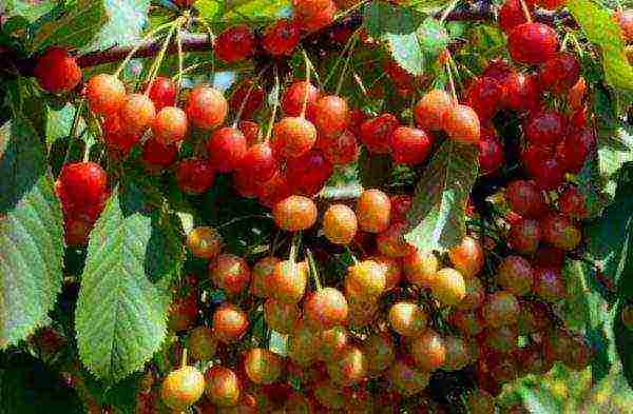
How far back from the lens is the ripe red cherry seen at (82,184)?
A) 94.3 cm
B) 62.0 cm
B)
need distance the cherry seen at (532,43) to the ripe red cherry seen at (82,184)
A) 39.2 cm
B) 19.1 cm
B)
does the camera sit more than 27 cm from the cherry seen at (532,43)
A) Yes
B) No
A)
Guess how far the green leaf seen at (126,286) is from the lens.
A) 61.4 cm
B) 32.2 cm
A)
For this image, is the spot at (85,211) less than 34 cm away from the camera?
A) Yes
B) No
B)
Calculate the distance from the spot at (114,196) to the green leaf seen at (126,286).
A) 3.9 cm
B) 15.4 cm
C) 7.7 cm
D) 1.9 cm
A)
